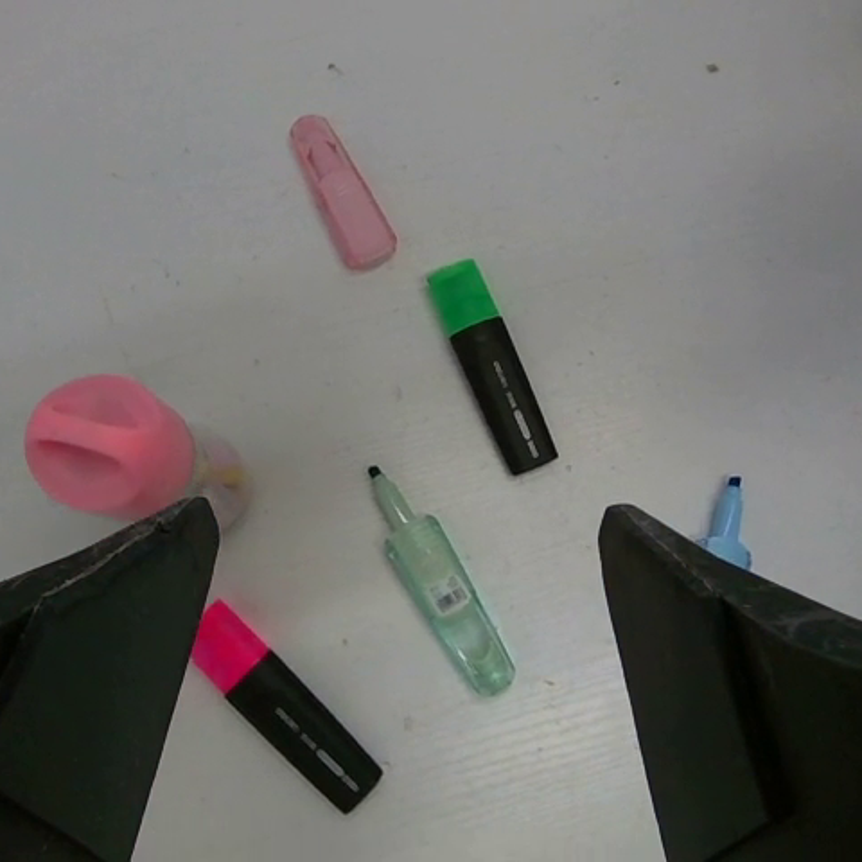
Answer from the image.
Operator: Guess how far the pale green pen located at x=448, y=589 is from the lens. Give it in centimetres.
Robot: 31.2 centimetres
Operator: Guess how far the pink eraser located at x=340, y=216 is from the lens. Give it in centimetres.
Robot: 34.3 centimetres
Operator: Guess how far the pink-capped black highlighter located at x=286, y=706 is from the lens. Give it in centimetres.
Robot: 29.7 centimetres
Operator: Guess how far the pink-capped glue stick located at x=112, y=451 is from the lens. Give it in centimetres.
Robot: 19.7 centimetres
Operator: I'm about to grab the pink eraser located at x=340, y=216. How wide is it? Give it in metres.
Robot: 0.027 metres
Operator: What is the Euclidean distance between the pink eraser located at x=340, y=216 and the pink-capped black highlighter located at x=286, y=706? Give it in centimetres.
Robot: 22.7 centimetres
